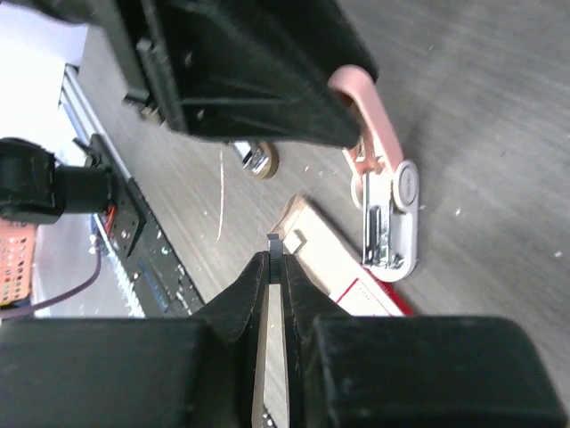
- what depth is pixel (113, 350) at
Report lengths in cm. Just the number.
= 3.2
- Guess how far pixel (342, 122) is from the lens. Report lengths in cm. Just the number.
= 15.3
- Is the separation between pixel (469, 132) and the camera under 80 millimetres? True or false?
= false
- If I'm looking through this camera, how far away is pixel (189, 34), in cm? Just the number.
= 12.6
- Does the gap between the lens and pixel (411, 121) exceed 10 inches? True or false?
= false
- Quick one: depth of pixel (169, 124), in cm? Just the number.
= 15.9
